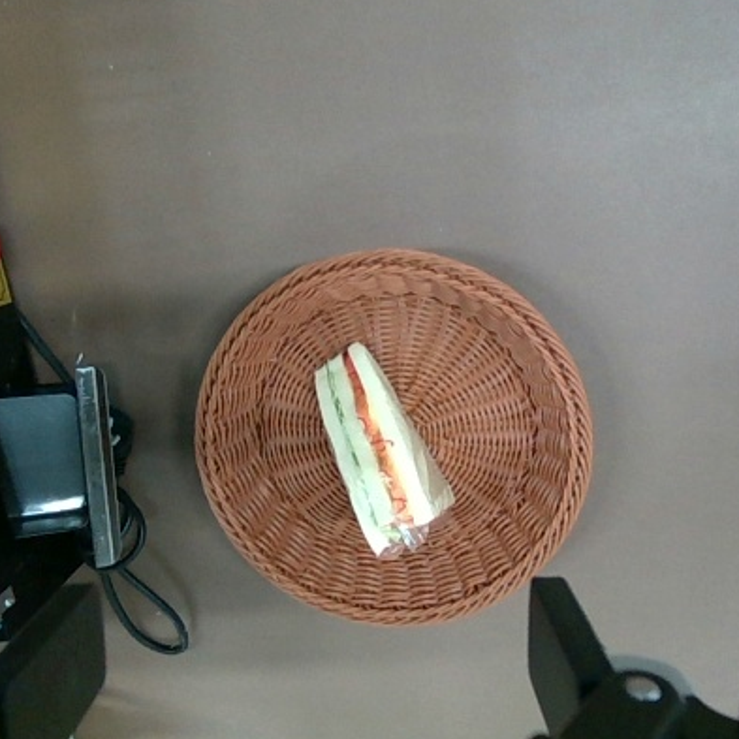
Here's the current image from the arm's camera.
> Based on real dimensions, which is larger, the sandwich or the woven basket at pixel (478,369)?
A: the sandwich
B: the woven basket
B: the woven basket
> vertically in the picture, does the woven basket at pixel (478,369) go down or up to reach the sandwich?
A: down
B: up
A: down
